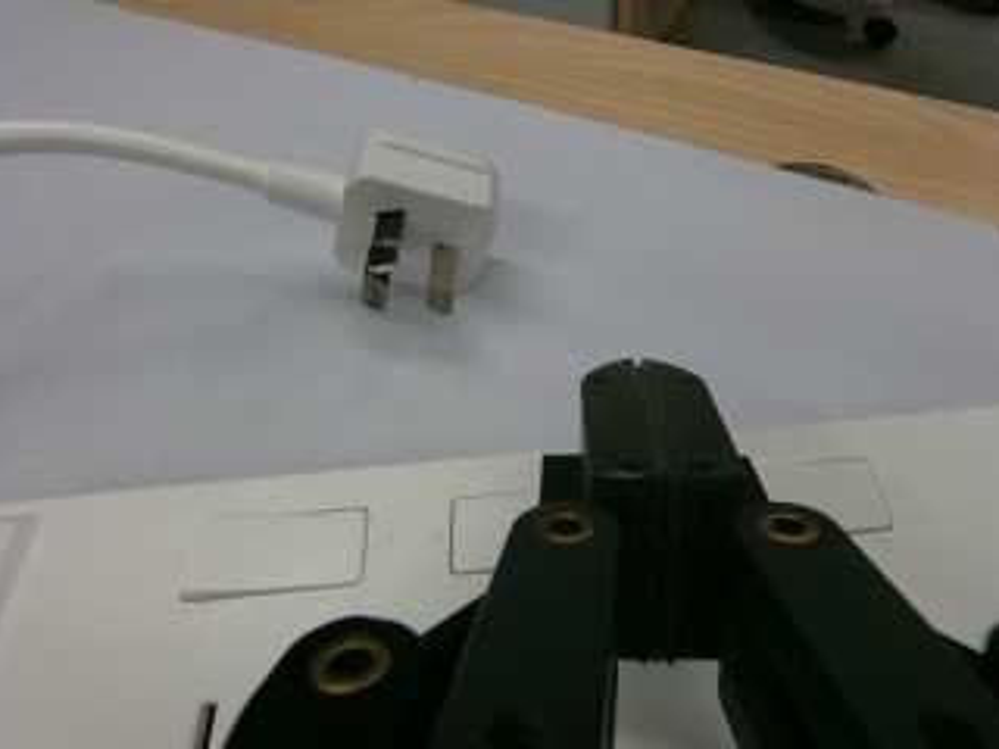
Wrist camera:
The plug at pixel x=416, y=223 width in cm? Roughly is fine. 4
